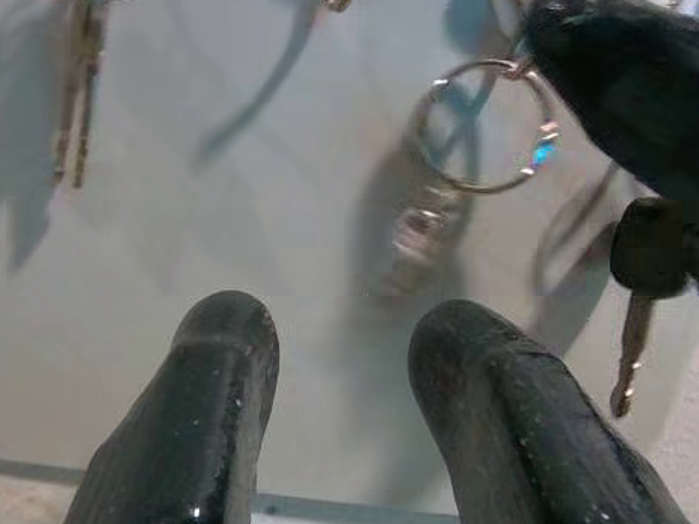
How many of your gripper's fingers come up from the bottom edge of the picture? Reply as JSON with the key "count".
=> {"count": 2}
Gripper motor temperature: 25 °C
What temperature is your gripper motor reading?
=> 25 °C
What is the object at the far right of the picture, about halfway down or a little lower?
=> It is a key with a dark head and a metal blade.
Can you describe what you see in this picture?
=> Two dark gripper fingers point toward a pale, smooth surface with a metal ring and some keys hanging in front of it, along with their shadows.
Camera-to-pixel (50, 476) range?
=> 18.9 cm.
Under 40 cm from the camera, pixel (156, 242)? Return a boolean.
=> True
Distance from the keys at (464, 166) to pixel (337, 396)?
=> 8.8 cm.
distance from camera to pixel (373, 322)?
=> 20.6 cm.
